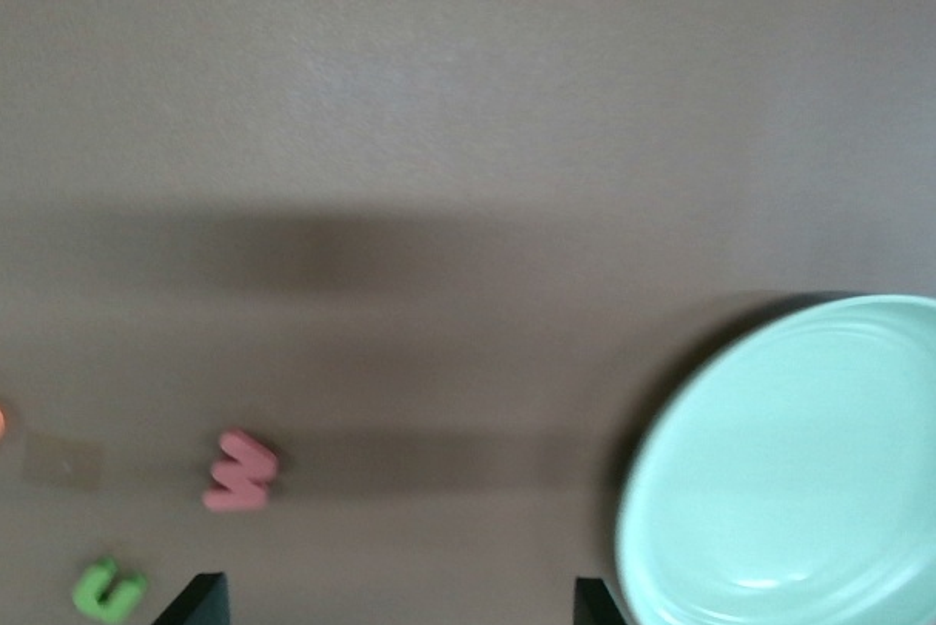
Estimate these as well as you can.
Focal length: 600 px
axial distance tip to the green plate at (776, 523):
12.1 cm.
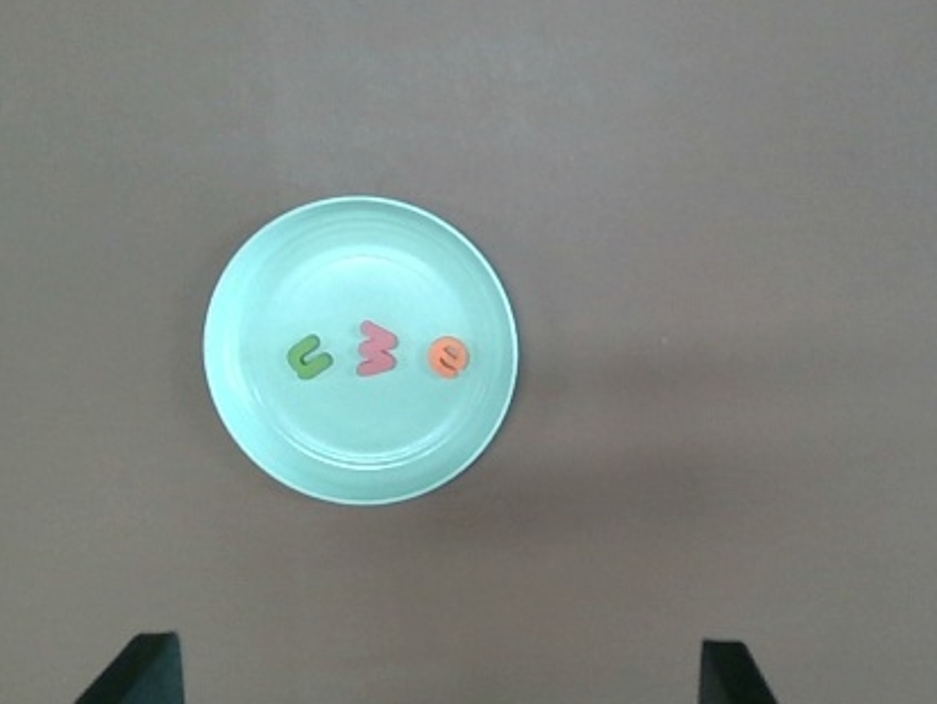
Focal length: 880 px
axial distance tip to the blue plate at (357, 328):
41.6 cm.
